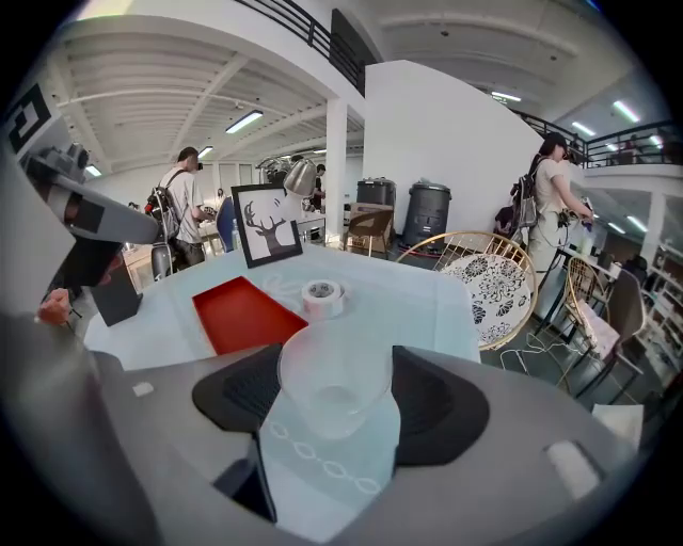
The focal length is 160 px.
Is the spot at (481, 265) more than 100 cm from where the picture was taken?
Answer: Nope
